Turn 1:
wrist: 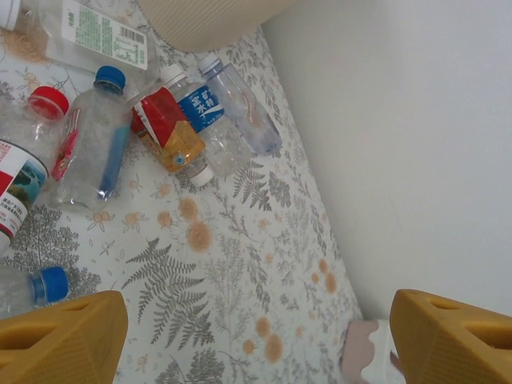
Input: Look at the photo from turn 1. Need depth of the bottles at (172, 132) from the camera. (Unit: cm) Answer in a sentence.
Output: The camera is 37.0 cm from the bottles at (172, 132).
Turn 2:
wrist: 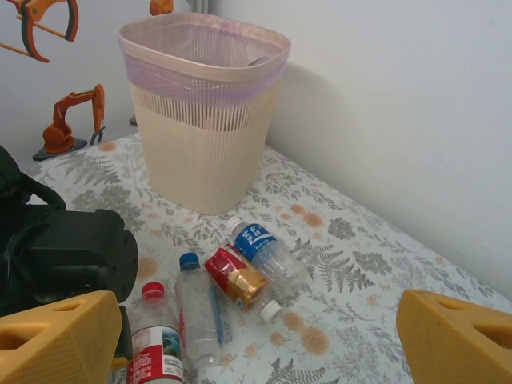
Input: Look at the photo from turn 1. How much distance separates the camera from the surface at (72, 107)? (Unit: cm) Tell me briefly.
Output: Roughly 32.7 cm.
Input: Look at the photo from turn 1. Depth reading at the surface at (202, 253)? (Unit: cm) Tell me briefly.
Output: Roughly 43.0 cm.
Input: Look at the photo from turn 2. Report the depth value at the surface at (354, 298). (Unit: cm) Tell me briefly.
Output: Approximately 52.5 cm.
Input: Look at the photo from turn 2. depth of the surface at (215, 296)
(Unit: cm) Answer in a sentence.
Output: I'd estimate 43.9 cm.
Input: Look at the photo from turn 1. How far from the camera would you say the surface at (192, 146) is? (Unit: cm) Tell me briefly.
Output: Close to 38.6 cm.
